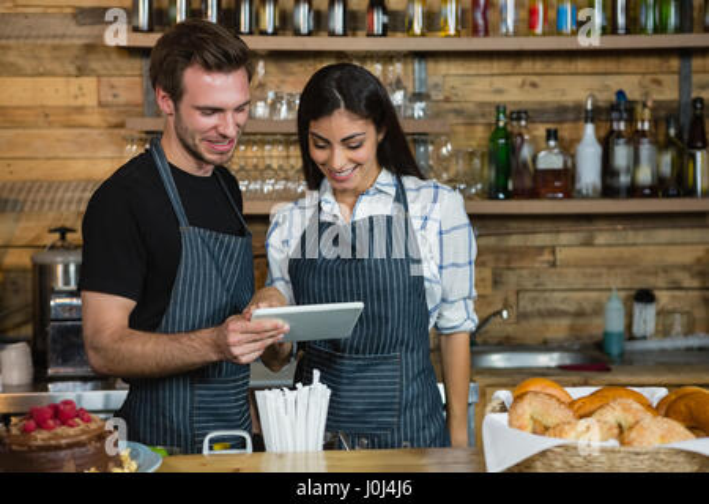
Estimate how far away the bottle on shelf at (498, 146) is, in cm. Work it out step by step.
Endpoints: (500, 104), (500, 199)
True span ≈ 36.3 cm
Span in pixels = 199 − 104 = 95 px
Focal length ≈ 890 px
Depth = focal length × true span / span in pixels = 890 × 36.3 / 95 = 340.1 cm
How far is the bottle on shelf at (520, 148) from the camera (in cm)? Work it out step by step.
Endpoints: (521, 110), (523, 198)
True span ≈ 33.4 cm
Span in pixels = √((523 − 521)² + (198 − 110)²) = 88 px
Depth = focal length × true span / span in pixels = 890 × 33.4 / 88 = 337.8 cm
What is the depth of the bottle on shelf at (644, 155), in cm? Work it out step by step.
Endpoints: (645, 102), (644, 197)
True span ≈ 35.8 cm
Span in pixels = √((645 − 644)² + (197 − 102)²) = 95 px
Depth = focal length × true span / span in pixels = 890 × 35.8 / 95 = 335.4 cm
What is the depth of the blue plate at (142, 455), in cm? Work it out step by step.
Endpoints: (130, 457), (163, 457)
True span ≈ 5.2 cm
Span in pixels = 163 − 130 = 33 px
Depth = focal length × true span / span in pixels = 890 × 5.2 / 33 = 140.2 cm
